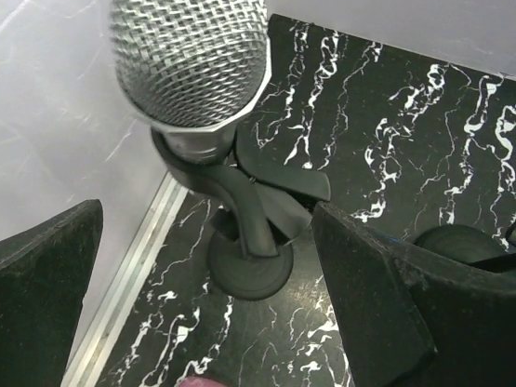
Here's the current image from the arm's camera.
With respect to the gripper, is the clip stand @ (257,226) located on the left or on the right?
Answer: Right.
